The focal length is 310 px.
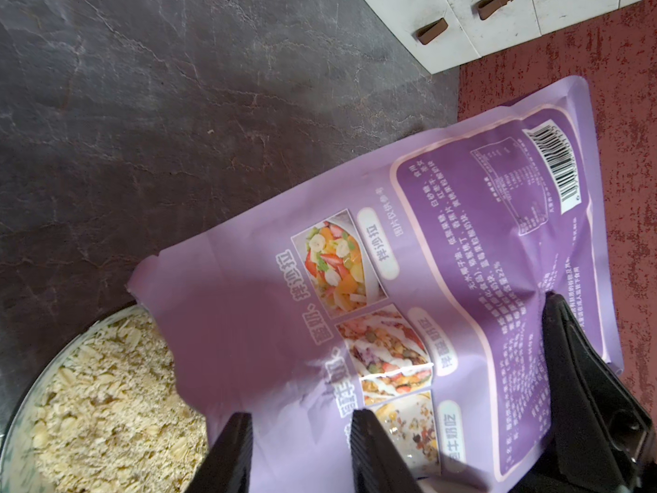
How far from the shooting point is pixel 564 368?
0.16m

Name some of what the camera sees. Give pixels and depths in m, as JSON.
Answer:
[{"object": "pouch", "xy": [438, 261], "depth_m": 0.137}, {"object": "bowl", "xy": [4, 458], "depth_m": 0.099}]

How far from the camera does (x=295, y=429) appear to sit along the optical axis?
113mm

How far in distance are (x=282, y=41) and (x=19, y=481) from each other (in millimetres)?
323

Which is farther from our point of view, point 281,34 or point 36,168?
point 281,34

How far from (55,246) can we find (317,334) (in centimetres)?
14.8

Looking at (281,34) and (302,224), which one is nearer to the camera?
(302,224)

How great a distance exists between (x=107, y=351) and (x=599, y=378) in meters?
0.24

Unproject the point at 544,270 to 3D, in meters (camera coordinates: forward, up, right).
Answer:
(0.157, -0.011, 0.101)

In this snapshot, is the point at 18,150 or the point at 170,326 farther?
the point at 18,150

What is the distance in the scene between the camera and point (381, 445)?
7.8 centimetres

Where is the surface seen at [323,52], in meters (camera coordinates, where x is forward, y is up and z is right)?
(0.332, 0.191, -0.007)

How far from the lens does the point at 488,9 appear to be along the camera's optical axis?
40.2 cm

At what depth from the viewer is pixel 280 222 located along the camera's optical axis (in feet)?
0.45

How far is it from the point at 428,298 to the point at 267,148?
0.20m

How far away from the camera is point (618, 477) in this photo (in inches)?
5.63

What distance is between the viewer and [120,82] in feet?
0.59

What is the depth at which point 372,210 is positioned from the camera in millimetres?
137
